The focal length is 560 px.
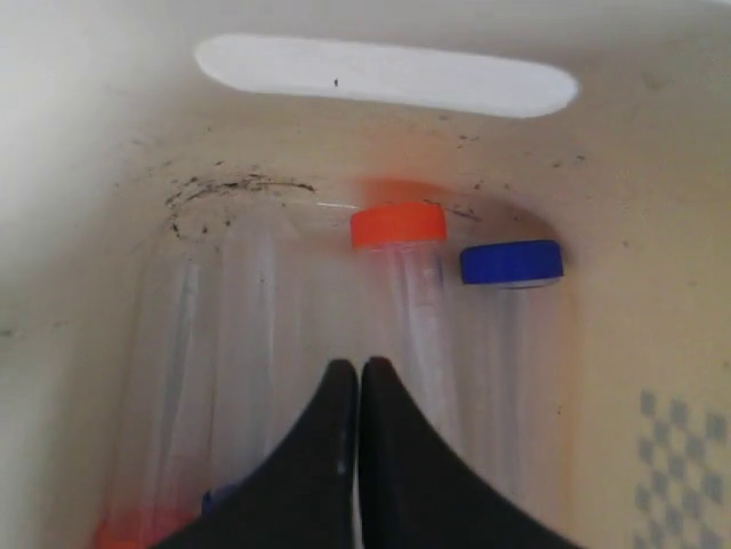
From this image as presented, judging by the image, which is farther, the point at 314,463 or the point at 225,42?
the point at 225,42

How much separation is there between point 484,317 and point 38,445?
158 millimetres

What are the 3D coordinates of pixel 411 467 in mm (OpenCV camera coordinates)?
(6, 29, 77)

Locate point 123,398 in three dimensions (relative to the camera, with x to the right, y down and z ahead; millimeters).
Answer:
(-90, 55, 212)

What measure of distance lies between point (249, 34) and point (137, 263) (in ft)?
0.419

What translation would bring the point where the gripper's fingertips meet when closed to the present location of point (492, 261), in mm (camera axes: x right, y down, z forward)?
(46, -28, 79)

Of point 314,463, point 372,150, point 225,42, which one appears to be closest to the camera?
point 314,463

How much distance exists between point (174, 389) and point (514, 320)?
0.432 feet

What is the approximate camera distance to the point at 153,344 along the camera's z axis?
0.704 feet

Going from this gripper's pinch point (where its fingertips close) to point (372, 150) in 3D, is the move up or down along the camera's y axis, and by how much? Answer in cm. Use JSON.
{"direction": "up", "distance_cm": 6.3}

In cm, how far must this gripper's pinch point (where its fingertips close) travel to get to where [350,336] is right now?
9.6

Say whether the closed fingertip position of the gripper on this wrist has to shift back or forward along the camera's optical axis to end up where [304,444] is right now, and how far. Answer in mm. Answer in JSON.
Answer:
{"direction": "back", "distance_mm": 38}

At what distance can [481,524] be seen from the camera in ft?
0.207

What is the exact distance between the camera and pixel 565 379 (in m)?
0.215

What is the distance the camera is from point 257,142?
17.0cm

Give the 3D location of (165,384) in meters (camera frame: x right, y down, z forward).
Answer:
(-0.075, 0.050, 0.213)

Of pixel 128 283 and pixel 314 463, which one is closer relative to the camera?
pixel 314 463

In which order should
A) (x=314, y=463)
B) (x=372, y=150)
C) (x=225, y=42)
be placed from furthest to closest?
(x=372, y=150)
(x=225, y=42)
(x=314, y=463)

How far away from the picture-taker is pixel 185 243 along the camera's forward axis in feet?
0.712

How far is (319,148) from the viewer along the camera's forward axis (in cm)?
17.3

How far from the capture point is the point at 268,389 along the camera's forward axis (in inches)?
8.42

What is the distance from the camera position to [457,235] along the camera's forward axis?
22.0 cm

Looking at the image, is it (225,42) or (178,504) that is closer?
(225,42)

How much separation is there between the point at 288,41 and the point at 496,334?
0.469 ft

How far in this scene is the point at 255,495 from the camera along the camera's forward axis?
6.9 centimetres
